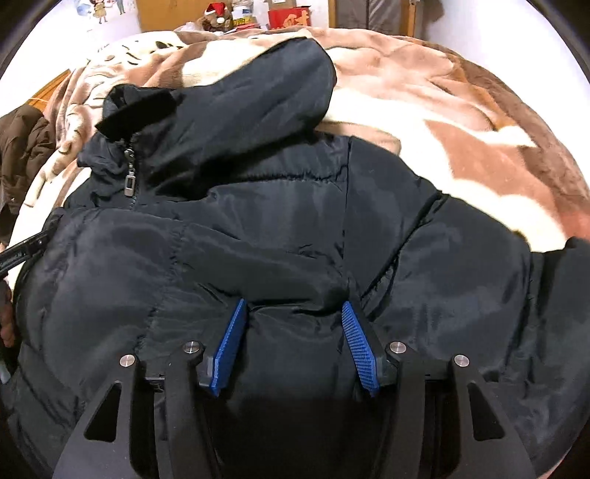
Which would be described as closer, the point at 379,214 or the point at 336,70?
the point at 379,214

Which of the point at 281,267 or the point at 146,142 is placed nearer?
the point at 281,267

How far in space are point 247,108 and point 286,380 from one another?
0.155 meters

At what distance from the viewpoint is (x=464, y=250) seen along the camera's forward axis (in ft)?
0.325

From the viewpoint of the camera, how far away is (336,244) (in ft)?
0.363

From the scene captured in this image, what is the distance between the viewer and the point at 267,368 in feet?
0.292

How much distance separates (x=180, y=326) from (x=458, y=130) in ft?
1.071

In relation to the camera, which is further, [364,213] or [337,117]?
[337,117]

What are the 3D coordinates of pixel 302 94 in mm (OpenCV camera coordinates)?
(6, -101, 125)

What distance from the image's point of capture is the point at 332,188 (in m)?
0.120

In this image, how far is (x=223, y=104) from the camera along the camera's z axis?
0.129m

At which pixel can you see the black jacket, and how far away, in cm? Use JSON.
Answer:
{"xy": [257, 228], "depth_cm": 11.7}

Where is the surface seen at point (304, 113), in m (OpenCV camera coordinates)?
(0.007, -0.085, 0.126)

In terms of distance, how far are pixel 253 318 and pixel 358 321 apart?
0.158 ft

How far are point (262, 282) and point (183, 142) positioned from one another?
0.111 meters

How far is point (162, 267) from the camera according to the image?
4.78 inches

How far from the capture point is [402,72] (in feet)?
1.009

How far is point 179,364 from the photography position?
0.062m
